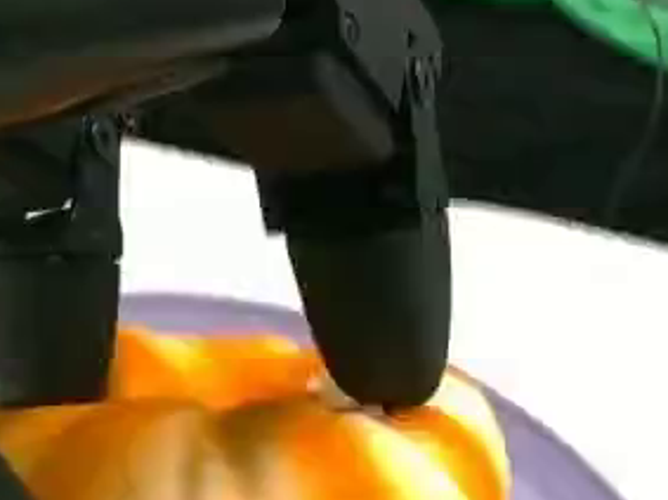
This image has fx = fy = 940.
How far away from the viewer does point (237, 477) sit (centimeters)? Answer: Around 13.3 cm.
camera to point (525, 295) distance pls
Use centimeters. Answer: Around 43.9 cm.
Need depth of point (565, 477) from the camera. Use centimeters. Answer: Around 25.7 cm.
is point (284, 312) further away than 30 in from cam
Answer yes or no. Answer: No.
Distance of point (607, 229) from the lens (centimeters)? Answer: Around 79.8 cm.
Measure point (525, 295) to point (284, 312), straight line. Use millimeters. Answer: Around 158 mm.
